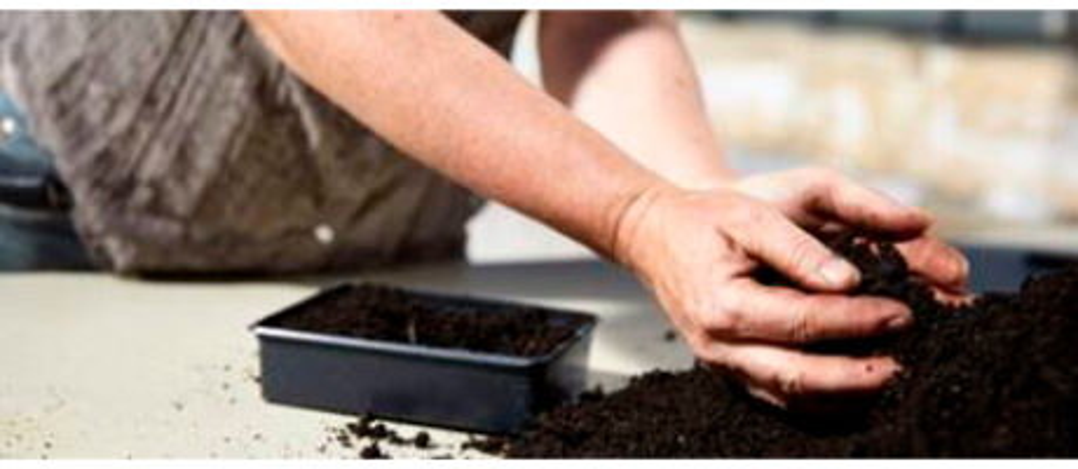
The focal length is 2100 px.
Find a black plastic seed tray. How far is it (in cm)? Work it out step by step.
Position in the image: (420, 371)
Edges: (261, 364), (584, 378)
Span in pixels = sqrt((584 - 261)^2 + (378 - 364)^2) = 323 px
Physical span ≈ 20.5 cm
Depth = focal length * physical span / span in pixels = 2100 * 20.5 / 323 = 133.3 cm
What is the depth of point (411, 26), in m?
1.336
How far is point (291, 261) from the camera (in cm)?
182.8
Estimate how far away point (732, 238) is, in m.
1.204
